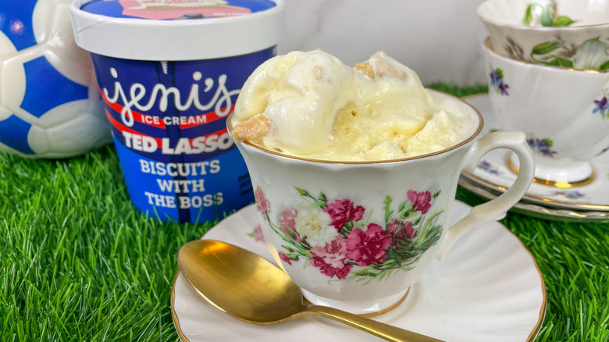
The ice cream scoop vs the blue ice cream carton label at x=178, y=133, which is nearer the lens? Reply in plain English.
Looking at the ice cream scoop and the blue ice cream carton label at x=178, y=133, what sits nearer the lens is the ice cream scoop.
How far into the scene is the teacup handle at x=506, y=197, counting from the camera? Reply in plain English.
The range from the camera to the teacup handle at x=506, y=197 is 0.261 meters.
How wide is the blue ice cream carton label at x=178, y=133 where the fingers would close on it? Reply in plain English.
The physical width of the blue ice cream carton label at x=178, y=133 comes out to 0.081 meters.
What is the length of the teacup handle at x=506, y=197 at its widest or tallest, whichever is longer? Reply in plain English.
Along its longest axis, the teacup handle at x=506, y=197 measures 0.053 meters.
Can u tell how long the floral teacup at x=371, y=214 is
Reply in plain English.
In the real world, the longest dimension of the floral teacup at x=371, y=214 is about 0.093 meters.
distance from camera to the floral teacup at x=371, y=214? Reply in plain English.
The floral teacup at x=371, y=214 has a depth from the camera of 0.239 meters.
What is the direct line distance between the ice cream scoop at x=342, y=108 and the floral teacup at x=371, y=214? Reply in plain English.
The floral teacup at x=371, y=214 lies at a distance from the ice cream scoop at x=342, y=108 of about 0.037 meters.
